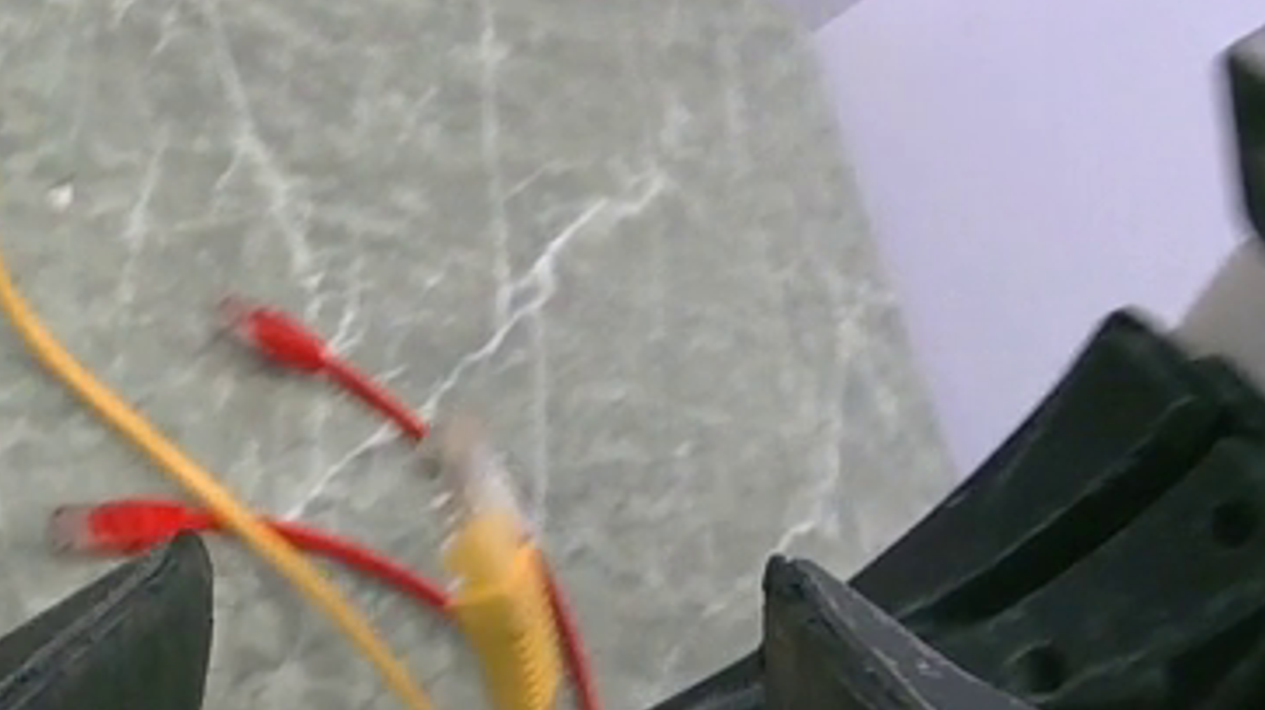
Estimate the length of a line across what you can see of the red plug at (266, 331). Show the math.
Physical span ≈ 4.0 cm
Endpoints: (222, 309), (331, 364)
Apparent span = √((331 - 222)² + (364 - 309)²) = 122 px
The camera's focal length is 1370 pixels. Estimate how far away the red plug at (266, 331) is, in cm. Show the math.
Distance = focal length × physical span / apparent span = 1370 × 4.0 / 122 = 44.9 cm
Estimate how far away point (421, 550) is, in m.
0.471
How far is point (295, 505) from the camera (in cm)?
43.6
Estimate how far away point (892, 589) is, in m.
0.216
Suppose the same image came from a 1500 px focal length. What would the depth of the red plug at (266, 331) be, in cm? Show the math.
Distance = focal length × physical span / apparent span = 1500 × 4.0 / 122 = 49.2 cm
